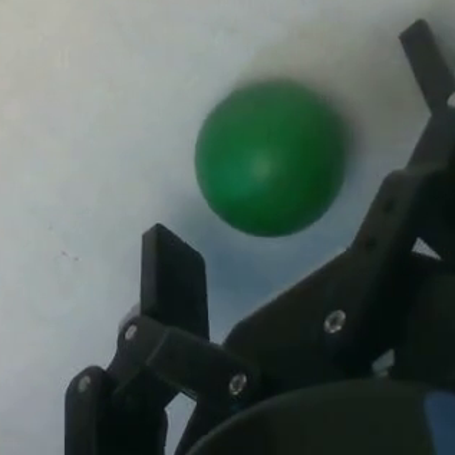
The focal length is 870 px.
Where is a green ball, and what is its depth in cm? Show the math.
Position in the image: (269, 151)
Endpoints: (271, 81), (271, 236)
Span in the image = 236 − 81 = 155 px
Real span ≈ 4.3 cm
Depth = focal length × real span / span in the image = 870 × 4.3 / 155 = 24.1 cm
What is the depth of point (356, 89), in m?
0.26
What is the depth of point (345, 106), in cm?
26.3
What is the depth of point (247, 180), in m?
0.24
